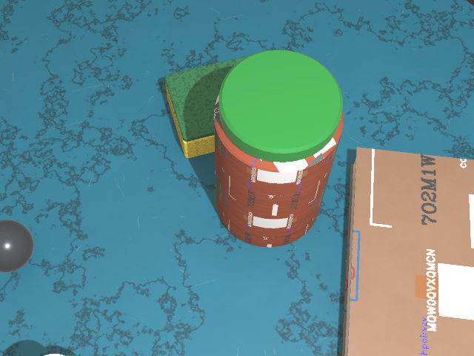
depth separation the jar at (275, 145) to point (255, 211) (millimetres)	71
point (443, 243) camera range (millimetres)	511
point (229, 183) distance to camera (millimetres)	465
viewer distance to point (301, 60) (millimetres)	437
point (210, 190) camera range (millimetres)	561
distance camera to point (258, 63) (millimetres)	435
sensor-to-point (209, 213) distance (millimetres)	551
